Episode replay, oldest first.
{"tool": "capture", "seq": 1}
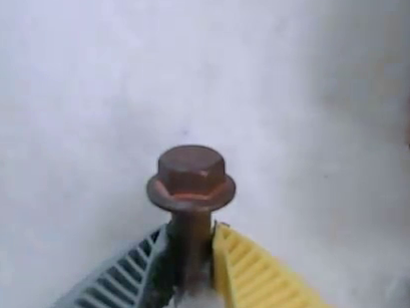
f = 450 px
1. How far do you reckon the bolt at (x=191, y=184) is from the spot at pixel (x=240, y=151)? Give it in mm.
34 mm
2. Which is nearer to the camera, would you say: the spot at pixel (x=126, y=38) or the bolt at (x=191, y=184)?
the bolt at (x=191, y=184)
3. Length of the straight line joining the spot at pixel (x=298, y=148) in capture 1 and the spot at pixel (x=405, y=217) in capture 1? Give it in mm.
37 mm
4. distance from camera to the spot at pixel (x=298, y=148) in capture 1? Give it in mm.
132 mm
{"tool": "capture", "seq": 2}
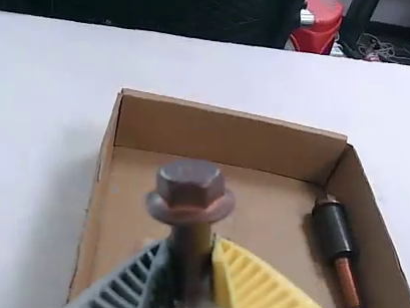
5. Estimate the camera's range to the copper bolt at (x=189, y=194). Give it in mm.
105 mm
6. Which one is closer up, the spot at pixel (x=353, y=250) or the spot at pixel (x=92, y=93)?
the spot at pixel (x=353, y=250)
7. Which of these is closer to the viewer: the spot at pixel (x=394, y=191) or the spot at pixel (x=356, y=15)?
the spot at pixel (x=394, y=191)
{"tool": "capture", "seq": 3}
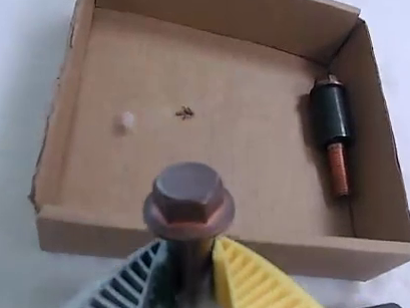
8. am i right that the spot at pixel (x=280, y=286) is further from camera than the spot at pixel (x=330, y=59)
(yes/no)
no
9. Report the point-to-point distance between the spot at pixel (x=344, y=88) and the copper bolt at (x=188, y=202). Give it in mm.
189 mm
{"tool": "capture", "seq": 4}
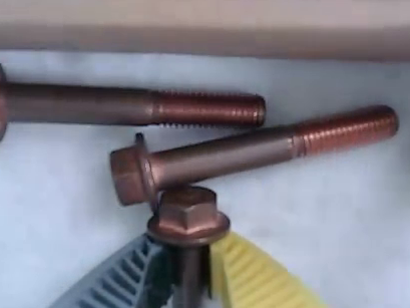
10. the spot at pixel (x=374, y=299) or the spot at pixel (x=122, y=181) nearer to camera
the spot at pixel (x=122, y=181)
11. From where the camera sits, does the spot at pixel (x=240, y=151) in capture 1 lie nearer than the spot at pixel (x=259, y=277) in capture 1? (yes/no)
no
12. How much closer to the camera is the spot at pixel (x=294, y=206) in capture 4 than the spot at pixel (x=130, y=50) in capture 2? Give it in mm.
258 mm
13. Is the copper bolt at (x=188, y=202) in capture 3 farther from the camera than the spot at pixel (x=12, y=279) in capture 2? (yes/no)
no
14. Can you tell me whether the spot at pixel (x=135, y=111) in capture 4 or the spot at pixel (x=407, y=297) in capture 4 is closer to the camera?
the spot at pixel (x=135, y=111) in capture 4
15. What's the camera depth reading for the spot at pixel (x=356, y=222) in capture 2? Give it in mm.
272 mm
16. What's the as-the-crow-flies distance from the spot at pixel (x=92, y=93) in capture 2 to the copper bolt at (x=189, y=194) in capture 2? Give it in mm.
248 mm
